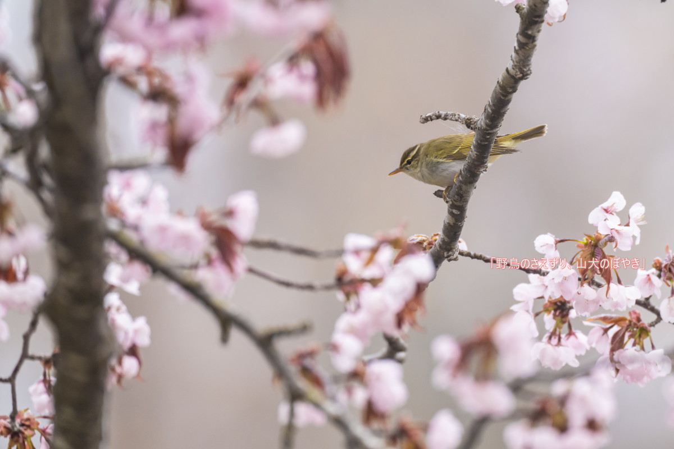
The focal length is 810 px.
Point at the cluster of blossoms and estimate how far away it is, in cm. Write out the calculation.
Location: (179, 233)
Opposite edges: (106, 212), (241, 250)
Size in pixels = sqrt((241 - 106)^2 + (250 - 212)^2) = 140 px
Real size: about 10.5 cm
Depth = focal length * real size / size in pixels = 810 * 10.5 / 140 = 60.8 cm
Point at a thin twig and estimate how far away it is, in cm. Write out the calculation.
Location: (293, 283)
Opposite edges: (248, 272), (337, 288)
Size in pixels = sqrt((337 - 248)^2 + (288 - 272)^2) = 90 px
Real size: about 6.9 cm
Depth = focal length * real size / size in pixels = 810 * 6.9 / 90 = 62.1 cm
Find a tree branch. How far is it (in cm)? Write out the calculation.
Location: (292, 248)
Opposite edges: (246, 243), (341, 255)
Size in pixels = sqrt((341 - 246)^2 + (255 - 243)^2) = 96 px
Real size: about 7.0 cm
Depth = focal length * real size / size in pixels = 810 * 7.0 / 96 = 59.1 cm
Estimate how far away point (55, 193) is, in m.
0.569
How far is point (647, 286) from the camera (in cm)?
83.8
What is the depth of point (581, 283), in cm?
81.9
